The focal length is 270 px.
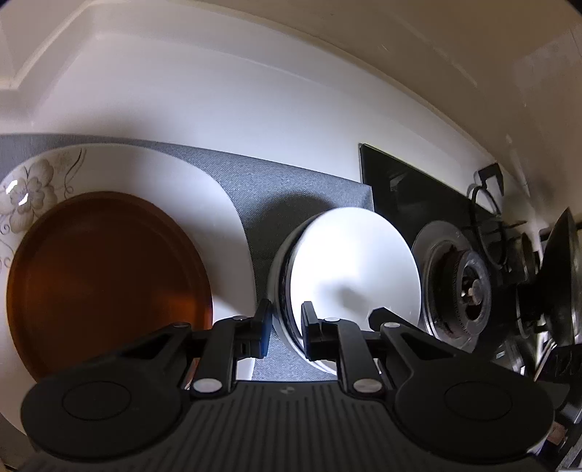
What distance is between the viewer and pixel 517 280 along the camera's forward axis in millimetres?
411

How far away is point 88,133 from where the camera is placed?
176 millimetres

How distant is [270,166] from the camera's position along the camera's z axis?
236 mm

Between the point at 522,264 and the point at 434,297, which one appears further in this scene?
the point at 522,264

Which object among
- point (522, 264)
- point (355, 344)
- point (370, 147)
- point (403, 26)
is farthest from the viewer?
point (522, 264)

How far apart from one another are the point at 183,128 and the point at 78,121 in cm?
10.6

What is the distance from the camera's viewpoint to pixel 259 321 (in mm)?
107

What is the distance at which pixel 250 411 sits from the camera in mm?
53

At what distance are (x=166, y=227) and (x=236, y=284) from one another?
6.1 cm

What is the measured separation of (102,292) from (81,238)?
0.04m

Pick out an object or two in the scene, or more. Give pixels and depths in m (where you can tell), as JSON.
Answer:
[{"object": "grey mat", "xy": [291, 196], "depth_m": 0.240}, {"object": "brown plate", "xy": [106, 279], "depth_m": 0.153}, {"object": "dark pot lid", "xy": [560, 275]}, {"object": "large white floral plate", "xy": [152, 174], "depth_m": 0.166}]

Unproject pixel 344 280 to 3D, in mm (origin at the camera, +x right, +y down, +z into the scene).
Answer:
(40, 27, 190)

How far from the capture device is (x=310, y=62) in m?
0.27

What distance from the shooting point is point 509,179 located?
46.7cm

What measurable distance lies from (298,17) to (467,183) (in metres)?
0.41

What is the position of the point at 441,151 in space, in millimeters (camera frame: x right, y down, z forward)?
(266, -160, 402)

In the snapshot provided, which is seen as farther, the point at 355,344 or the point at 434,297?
the point at 434,297

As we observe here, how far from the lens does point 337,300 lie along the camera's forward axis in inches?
7.40
